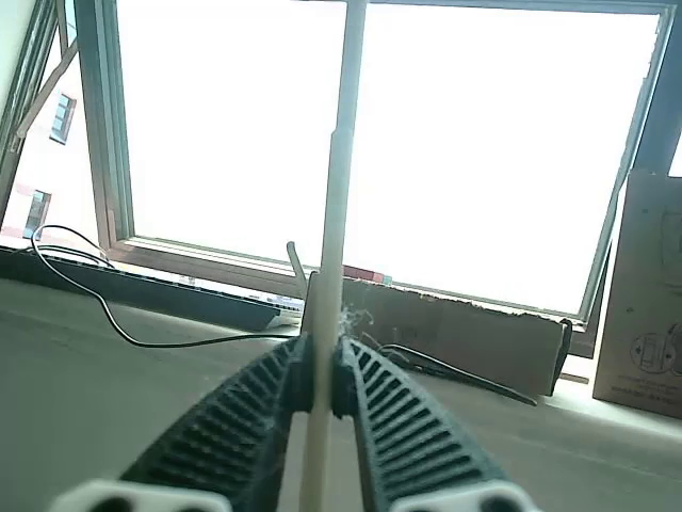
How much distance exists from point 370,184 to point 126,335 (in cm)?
47.1

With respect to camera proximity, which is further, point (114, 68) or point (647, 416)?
point (114, 68)

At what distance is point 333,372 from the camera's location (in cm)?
12.4

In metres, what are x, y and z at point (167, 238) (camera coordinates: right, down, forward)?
(-0.340, -0.033, 0.882)

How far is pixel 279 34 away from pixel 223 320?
484mm

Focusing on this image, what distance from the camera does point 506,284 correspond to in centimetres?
72.2

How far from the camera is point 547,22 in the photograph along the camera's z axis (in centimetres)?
59.4

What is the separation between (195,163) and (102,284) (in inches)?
18.11

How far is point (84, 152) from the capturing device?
800 millimetres

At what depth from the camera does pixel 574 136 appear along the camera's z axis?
63.1cm

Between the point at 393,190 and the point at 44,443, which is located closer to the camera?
the point at 44,443

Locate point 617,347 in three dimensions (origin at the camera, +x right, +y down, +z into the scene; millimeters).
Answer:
(207, 71, 378)

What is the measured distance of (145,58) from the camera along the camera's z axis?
760mm

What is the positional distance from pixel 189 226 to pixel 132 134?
0.586 feet

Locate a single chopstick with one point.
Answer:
[339,192]

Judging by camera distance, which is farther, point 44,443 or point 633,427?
point 44,443

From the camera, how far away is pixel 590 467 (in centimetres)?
31.4

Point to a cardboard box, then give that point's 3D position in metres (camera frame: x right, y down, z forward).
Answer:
(650, 299), at (0.229, 0.033, 0.372)

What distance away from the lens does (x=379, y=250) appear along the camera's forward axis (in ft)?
2.512
